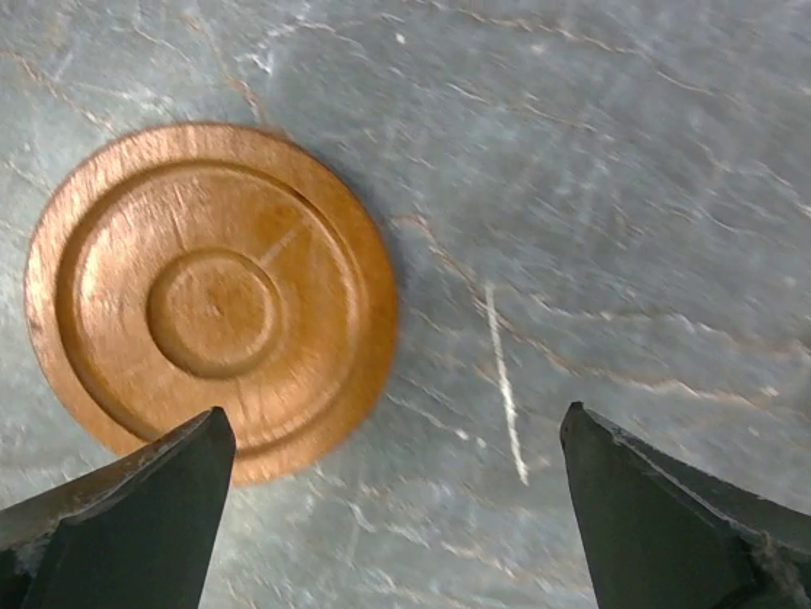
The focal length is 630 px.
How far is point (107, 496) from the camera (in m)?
0.092
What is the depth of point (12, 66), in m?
0.176
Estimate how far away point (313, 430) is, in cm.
19.6
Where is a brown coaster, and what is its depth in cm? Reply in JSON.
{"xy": [211, 299], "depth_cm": 19.1}
